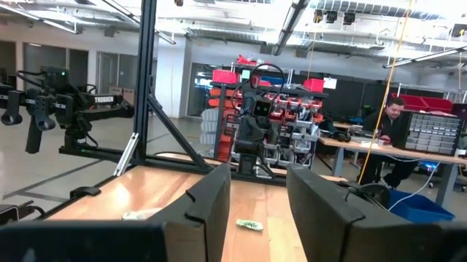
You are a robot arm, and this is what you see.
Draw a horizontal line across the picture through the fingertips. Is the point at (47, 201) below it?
Yes.
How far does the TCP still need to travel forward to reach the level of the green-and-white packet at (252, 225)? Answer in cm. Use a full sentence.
To be level with the green-and-white packet at (252, 225), the gripper must still advance 29.9 cm.
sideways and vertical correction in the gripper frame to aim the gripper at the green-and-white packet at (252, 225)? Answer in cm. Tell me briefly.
It's 2.5 cm right and 30.1 cm down.
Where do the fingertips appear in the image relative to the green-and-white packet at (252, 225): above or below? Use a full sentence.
In the image, the fingertips are above the green-and-white packet at (252, 225).
